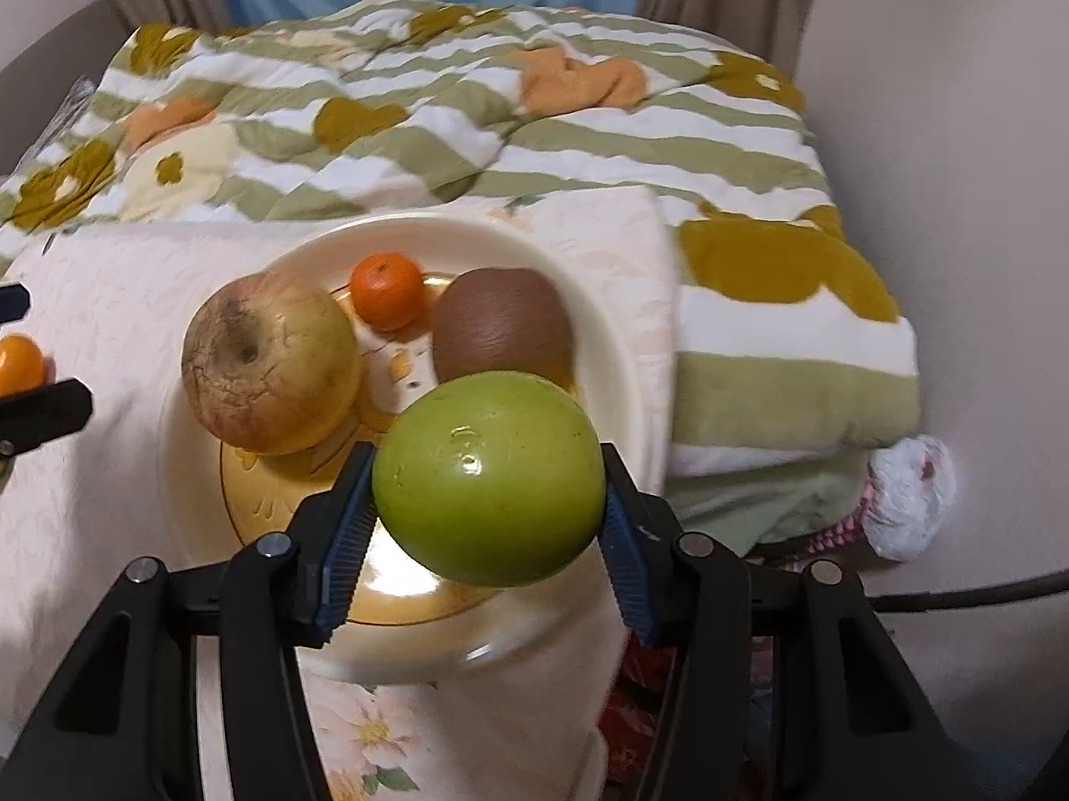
* **width of the green apple seen at (489, 480) in scene:** 5 centimetres
* **camera-nearest of the cream plate seen at (557, 268) and the red-yellow apple seen at (269, 363):** The red-yellow apple
* **the small mandarin seen at (388, 291) vs the green apple seen at (489, 480) farther:** The small mandarin
* **the brown kiwi seen at (504, 325) depth estimate:** 17 centimetres
